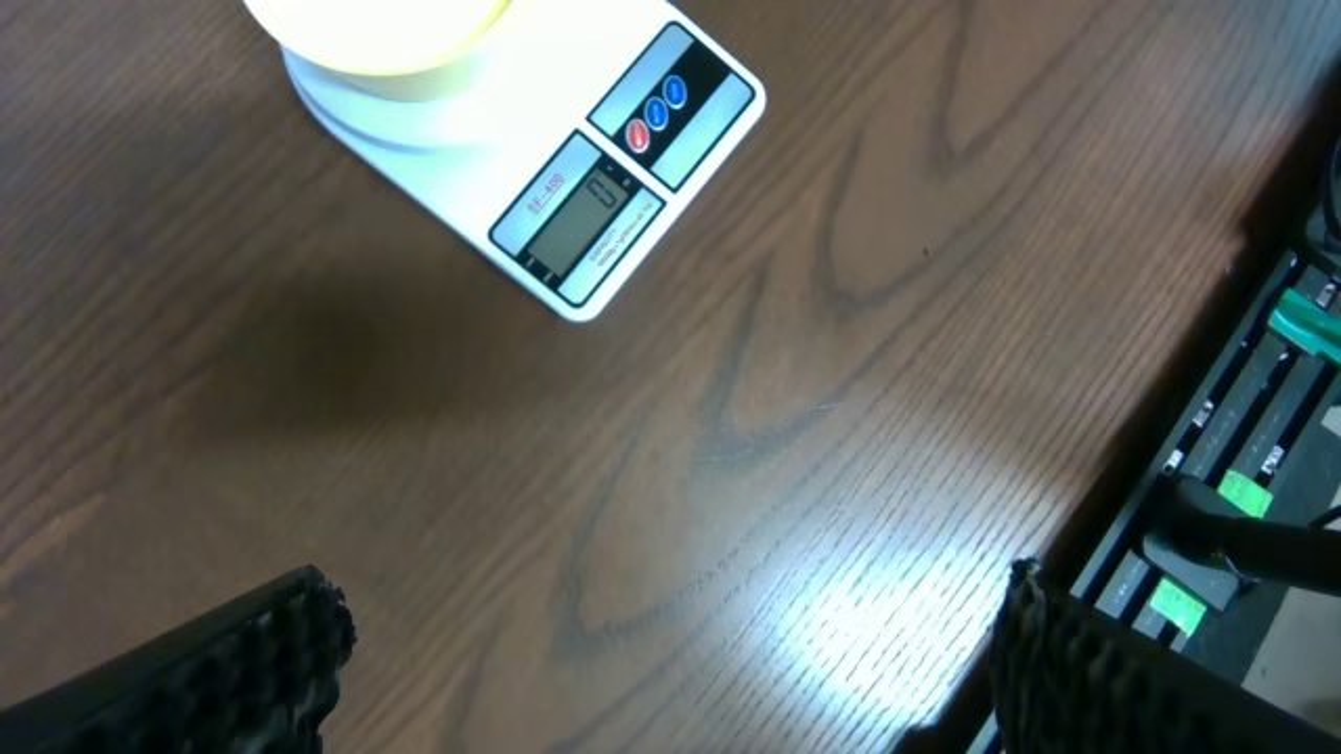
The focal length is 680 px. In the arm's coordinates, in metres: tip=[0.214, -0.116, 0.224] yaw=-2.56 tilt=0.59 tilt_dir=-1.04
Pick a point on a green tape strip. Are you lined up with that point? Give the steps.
Green tape strip: at (1176, 604)
Going straight down, the gripper lands at: (655, 514)
Offset right in the picture ~ 0.250 m
Offset up in the picture ~ -0.041 m
Picture right, in the arm's axes = (cos(yaw), sin(yaw)) = (cos(-2.56), sin(-2.56)) = (-0.836, -0.549)
Picture up, in the arm's axes = (-sin(yaw), cos(yaw)) = (0.549, -0.836)
Move = offset right * picture right + offset up * picture up = 0.250 * (-0.836, -0.549) + (-0.041) * (0.549, -0.836) = (-0.232, -0.103) m
Target = tip + move = (0.214, -0.116) + (-0.232, -0.103) = (-0.018, -0.219) m
Length of the move = sqrt((-0.232)**2 + (-0.103)**2) = 0.254 m
Lined up (within 0.02 m)? 0.254 >= 0.02, so no
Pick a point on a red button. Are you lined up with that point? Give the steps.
Red button: at (635, 135)
Going straight down, the gripper lands at: (655, 514)
Offset right in the picture ~ -0.013 m
Offset up in the picture ~ 0.179 m
Picture right, in the arm's axes = (cos(yaw), sin(yaw)) = (cos(-2.56), sin(-2.56)) = (-0.836, -0.549)
Picture up, in the arm's axes = (-sin(yaw), cos(yaw)) = (0.549, -0.836)
Move = offset right * picture right + offset up * picture up = -0.013 * (-0.836, -0.549) + 0.179 * (0.549, -0.836) = (0.109, -0.143) m
Target = tip + move = (0.214, -0.116) + (0.109, -0.143) = (0.323, -0.259) m
Length of the move = sqrt(0.109**2 + (-0.143)**2) = 0.180 m
Lined up (within 0.02 m)? 0.180 >= 0.02, so no
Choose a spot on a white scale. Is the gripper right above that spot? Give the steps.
White scale: at (583, 128)
Going straight down, the gripper lands at: (655, 514)
Offset right in the picture ~ -0.037 m
Offset up in the picture ~ 0.180 m
Picture right, in the arm's axes = (cos(yaw), sin(yaw)) = (cos(-2.56), sin(-2.56)) = (-0.836, -0.549)
Picture up, in the arm's axes = (-sin(yaw), cos(yaw)) = (0.549, -0.836)
Move = offset right * picture right + offset up * picture up = -0.037 * (-0.836, -0.549) + 0.180 * (0.549, -0.836) = (0.130, -0.130) m
Target = tip + move = (0.214, -0.116) + (0.130, -0.130) = (0.344, -0.246) m
Length of the move = sqrt(0.130**2 + (-0.130)**2) = 0.184 m
Lined up (within 0.02 m)? 0.184 >= 0.02, so no
